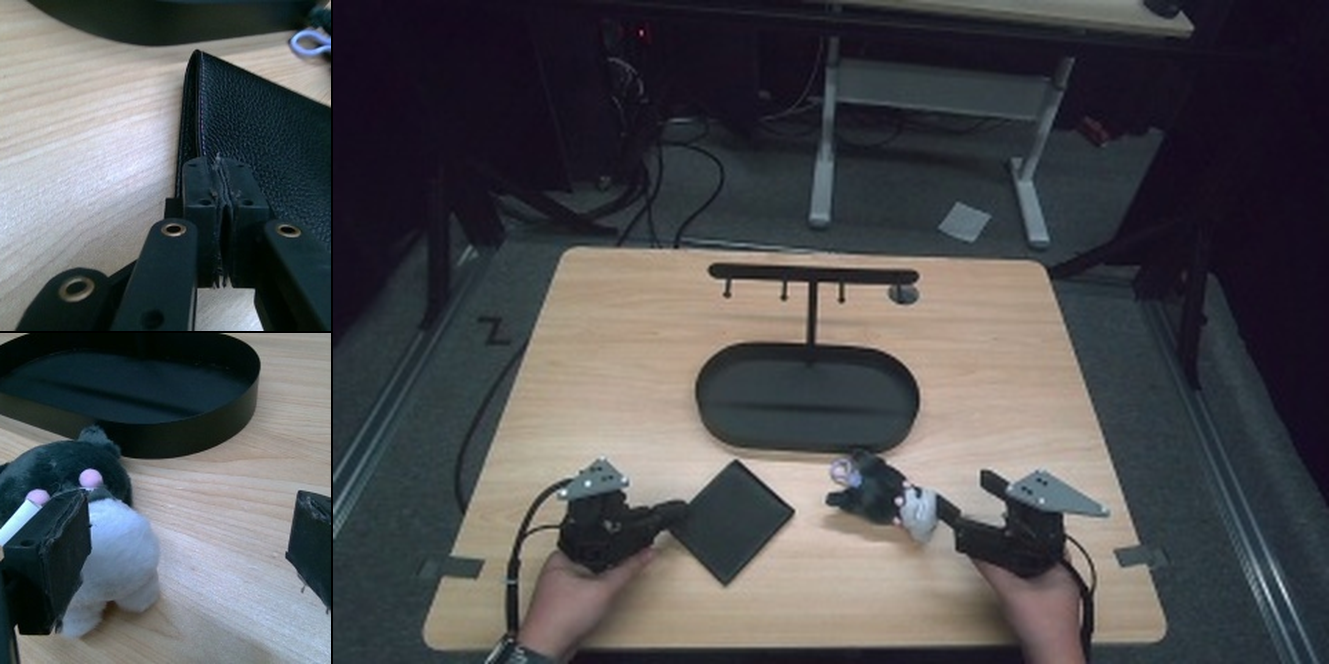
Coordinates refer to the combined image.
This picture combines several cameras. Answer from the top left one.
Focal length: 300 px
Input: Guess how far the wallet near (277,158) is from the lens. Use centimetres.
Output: Somewhere near 14.9 cm.
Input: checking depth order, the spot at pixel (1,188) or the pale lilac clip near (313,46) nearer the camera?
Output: The spot at pixel (1,188).
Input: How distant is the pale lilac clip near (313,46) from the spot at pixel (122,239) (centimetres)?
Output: It's about 23.9 cm.
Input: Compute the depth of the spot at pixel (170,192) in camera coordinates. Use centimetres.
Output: Maybe 13.1 cm.
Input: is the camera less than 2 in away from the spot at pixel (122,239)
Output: nope
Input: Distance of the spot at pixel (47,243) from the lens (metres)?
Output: Somewhere near 0.105 m.
